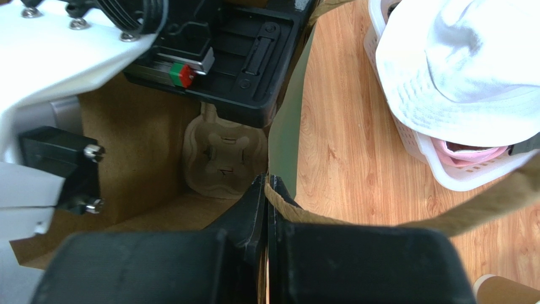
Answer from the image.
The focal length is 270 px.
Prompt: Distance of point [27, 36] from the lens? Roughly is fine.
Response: Maybe 0.10 metres.

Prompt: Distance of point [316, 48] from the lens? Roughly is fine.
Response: Maybe 0.40 metres.

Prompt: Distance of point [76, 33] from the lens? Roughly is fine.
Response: Maybe 0.10 metres.

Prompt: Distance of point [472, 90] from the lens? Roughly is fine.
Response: Maybe 0.24 metres.

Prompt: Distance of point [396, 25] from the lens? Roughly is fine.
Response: Maybe 0.30 metres.

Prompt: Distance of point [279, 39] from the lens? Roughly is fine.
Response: Maybe 0.12 metres.

